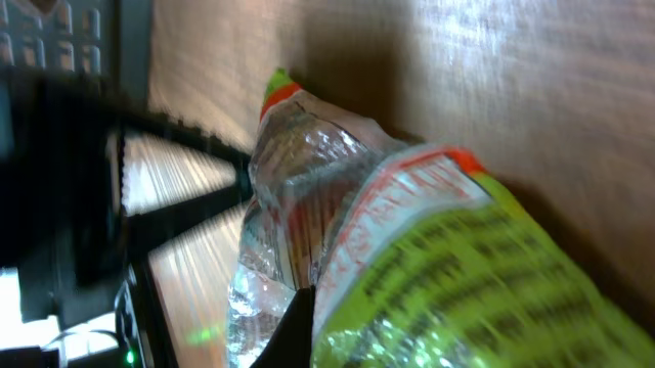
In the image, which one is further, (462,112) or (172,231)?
(172,231)

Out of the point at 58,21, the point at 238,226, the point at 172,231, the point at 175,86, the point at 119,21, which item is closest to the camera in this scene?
the point at 172,231

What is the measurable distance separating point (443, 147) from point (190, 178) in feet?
0.711

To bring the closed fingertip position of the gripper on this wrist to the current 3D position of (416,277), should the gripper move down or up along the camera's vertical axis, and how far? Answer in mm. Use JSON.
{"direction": "up", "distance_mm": 19}

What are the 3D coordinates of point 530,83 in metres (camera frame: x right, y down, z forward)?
(0.041, -0.020, 0.065)

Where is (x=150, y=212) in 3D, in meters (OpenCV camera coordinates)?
(-0.065, 0.011, 0.125)

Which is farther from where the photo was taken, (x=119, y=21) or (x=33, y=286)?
(x=119, y=21)

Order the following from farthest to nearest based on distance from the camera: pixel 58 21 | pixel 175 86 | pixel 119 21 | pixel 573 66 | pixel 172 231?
pixel 119 21 > pixel 58 21 > pixel 175 86 > pixel 172 231 > pixel 573 66

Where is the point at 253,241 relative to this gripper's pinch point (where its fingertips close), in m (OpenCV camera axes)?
(-0.023, -0.015, 0.016)

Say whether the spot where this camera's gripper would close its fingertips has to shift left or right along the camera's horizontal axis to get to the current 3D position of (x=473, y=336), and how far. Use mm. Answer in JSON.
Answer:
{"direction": "right", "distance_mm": 23}

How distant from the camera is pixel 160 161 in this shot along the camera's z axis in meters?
0.337

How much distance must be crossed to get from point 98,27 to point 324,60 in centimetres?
33.0

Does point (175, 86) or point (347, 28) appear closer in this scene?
point (347, 28)

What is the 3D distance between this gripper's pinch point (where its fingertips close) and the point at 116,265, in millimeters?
66

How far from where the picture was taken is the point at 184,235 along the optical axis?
122 mm

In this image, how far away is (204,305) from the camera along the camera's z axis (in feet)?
0.794

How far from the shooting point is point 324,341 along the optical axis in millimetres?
62

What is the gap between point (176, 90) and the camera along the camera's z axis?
275 mm

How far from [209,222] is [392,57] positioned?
8.8cm

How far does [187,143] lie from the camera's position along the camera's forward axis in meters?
0.115

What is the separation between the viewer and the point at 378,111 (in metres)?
0.097

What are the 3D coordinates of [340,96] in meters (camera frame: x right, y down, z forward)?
(0.005, -0.029, 0.111)

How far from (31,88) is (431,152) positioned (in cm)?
9.9

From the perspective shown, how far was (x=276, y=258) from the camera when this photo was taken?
0.333 feet

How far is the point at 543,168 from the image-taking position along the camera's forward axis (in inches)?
2.51

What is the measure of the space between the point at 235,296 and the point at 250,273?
11 millimetres
